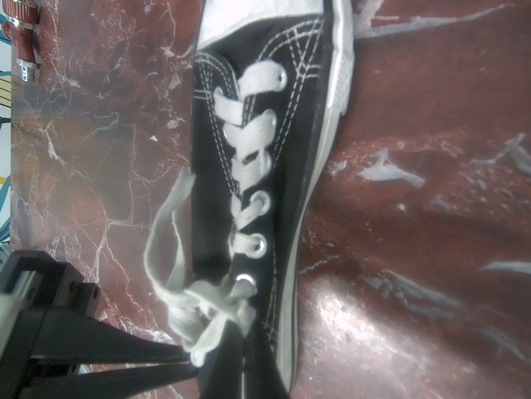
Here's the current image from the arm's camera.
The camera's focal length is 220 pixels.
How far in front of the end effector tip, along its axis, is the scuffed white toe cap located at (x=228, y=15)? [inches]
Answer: approx. 2.5 inches
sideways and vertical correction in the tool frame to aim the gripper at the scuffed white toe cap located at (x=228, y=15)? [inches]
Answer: 0.3 inches left / 4.4 inches up
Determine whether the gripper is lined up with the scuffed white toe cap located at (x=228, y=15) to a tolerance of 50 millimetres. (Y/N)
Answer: N
